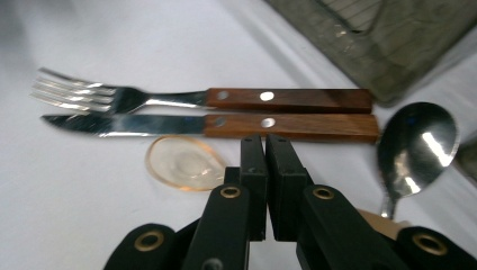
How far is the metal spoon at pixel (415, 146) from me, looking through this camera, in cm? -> roughly 11.9 cm
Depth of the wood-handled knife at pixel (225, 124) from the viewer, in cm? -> roughly 13.8 cm
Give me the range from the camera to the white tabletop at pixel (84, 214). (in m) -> roughly 0.131 m
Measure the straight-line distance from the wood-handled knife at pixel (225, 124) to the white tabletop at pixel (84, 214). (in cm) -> roughly 9.0 cm
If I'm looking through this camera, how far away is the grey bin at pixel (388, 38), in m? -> roughly 0.119 m
